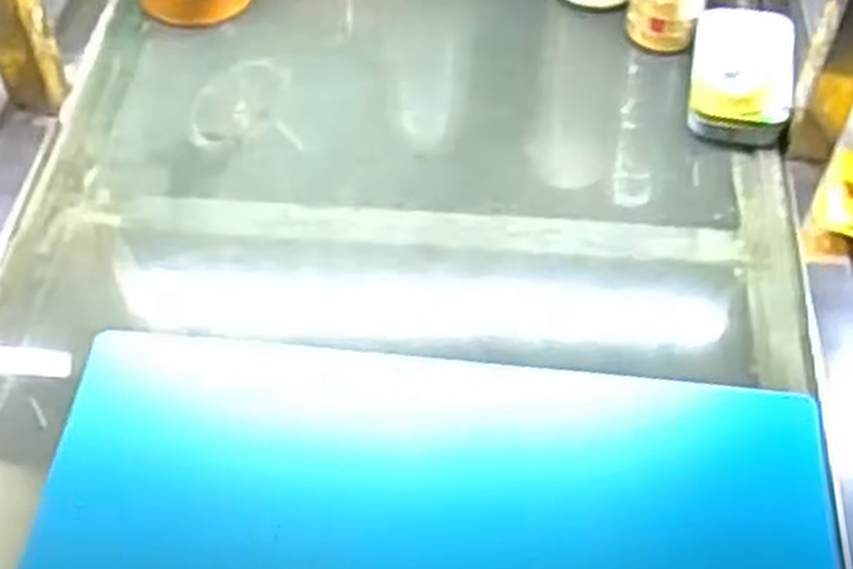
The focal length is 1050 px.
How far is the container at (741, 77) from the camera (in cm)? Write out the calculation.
Edge pixels: (741, 7), (741, 146)
Real size ~ 9.3 cm
Size in the image = 146 - 7 = 139 px
Distance = focal length * real size / size in the image = 1050 * 9.3 / 139 = 70.3 cm
